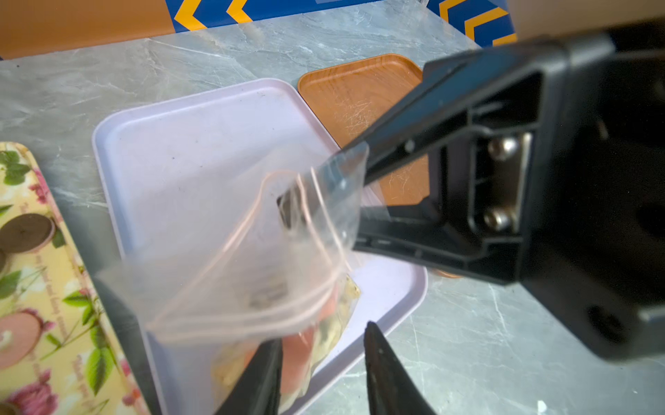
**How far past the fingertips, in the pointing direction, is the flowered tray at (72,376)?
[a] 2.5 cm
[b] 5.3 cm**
[a] 2.5 cm

